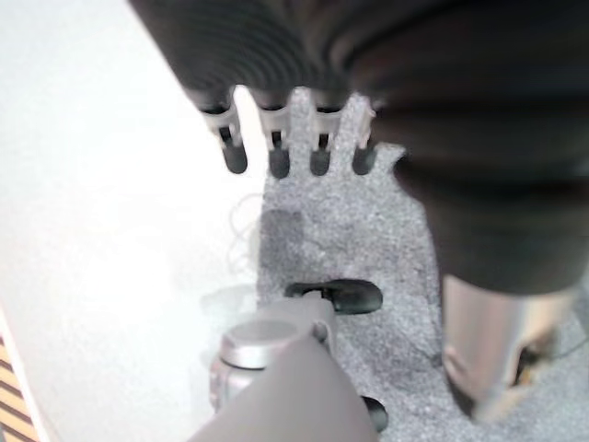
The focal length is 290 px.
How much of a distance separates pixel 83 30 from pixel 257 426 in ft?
3.018

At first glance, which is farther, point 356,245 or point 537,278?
point 356,245

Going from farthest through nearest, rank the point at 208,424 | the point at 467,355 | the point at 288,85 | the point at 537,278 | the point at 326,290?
1. the point at 326,290
2. the point at 208,424
3. the point at 467,355
4. the point at 288,85
5. the point at 537,278

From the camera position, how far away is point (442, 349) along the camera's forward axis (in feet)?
1.955

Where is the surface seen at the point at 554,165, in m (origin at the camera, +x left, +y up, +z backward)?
(-0.035, 0.010, -0.040)

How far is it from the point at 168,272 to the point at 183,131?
317mm

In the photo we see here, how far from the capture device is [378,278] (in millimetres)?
611

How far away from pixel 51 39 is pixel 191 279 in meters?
0.658

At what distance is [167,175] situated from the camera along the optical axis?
656 millimetres

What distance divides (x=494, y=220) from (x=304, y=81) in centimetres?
5.8

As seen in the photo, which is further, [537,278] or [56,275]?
[56,275]

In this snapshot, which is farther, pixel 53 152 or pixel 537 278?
pixel 53 152

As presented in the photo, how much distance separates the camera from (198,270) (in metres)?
0.644

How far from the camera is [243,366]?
246mm

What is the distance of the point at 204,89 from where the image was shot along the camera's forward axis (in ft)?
0.294

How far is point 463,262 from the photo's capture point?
2.42 inches

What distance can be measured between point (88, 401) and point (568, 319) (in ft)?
3.393

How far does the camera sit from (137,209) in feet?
2.158

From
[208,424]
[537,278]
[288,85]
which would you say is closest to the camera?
[537,278]

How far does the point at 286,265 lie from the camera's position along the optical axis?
63.0cm

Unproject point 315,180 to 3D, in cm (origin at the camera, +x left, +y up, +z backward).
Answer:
(-3.4, 12.5, -63.2)

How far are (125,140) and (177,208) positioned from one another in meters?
0.197

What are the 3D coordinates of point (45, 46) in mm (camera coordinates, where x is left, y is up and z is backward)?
(596, 449, -681)
